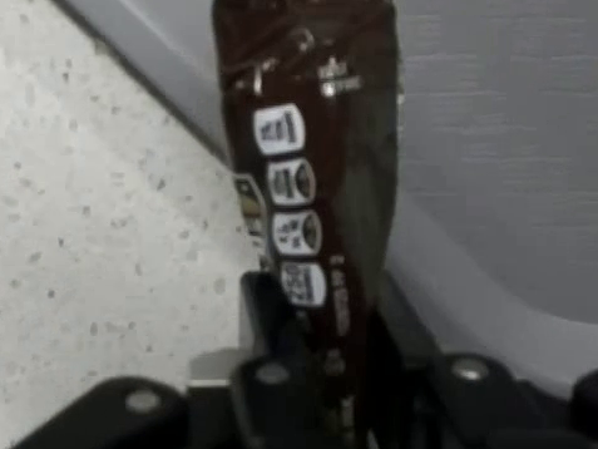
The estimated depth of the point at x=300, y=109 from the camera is 140 millimetres.
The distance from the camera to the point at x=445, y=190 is 232 millimetres.
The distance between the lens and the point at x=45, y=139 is 231 millimetres.
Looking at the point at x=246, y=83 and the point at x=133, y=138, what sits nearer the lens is the point at x=246, y=83.
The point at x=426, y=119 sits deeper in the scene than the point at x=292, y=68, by 87 millimetres.
